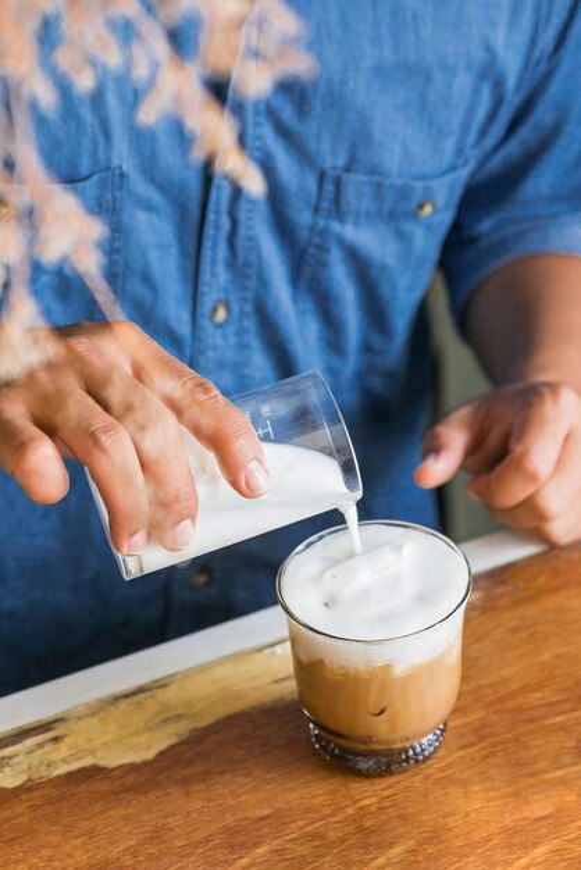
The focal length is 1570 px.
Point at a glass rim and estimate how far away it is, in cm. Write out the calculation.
Position in the image: (374, 523)
Opposite edges: (277, 589), (471, 571)
Apparent span = sqrt((471 - 277)**2 + (589 - 571)**2) = 195 px
Actual span ~ 8.6 cm
Depth = focal length * actual span / apparent span = 1570 * 8.6 / 195 = 69.2 cm
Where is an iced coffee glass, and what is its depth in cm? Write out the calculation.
Position in the image: (369, 663)
Opposite edges: (377, 521), (377, 774)
Apparent span = 774 - 521 = 253 px
Actual span ~ 10.6 cm
Depth = focal length * actual span / apparent span = 1570 * 10.6 / 253 = 65.8 cm
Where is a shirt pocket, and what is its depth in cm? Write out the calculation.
Position in the image: (371, 266)
Opposite edges: (330, 374), (405, 179)
Apparent span = sqrt((405 - 330)**2 + (374 - 179)**2) = 209 px
Actual span ~ 11.9 cm
Depth = focal length * actual span / apparent span = 1570 * 11.9 / 209 = 89.4 cm
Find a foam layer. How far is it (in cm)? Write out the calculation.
Position in the image: (375, 595)
Opposite edges: (284, 599), (464, 589)
Apparent span = sqrt((464 - 284)**2 + (599 - 589)**2) = 180 px
Actual span ~ 7.6 cm
Depth = focal length * actual span / apparent span = 1570 * 7.6 / 180 = 66.3 cm
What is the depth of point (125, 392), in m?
0.624
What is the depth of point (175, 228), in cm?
82.4
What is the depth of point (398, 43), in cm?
82.3
